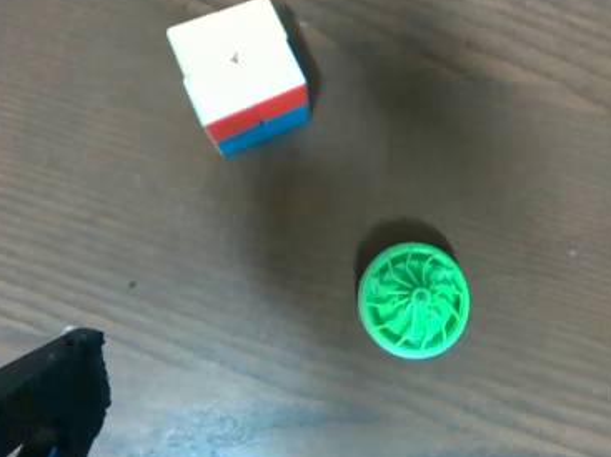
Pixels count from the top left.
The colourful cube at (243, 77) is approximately 0.049 meters in width.
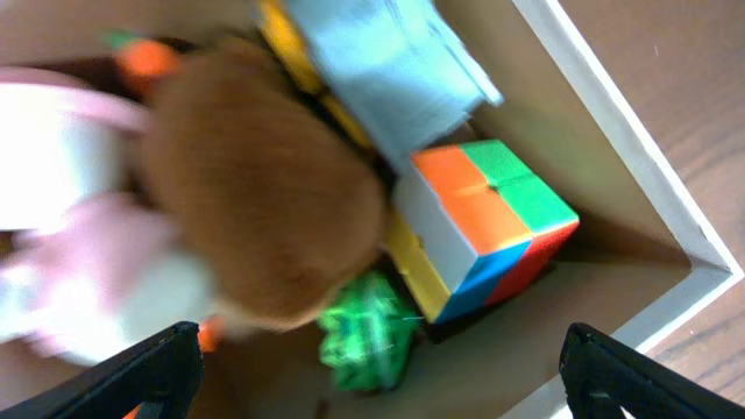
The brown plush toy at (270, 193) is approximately 0.056 meters in width.
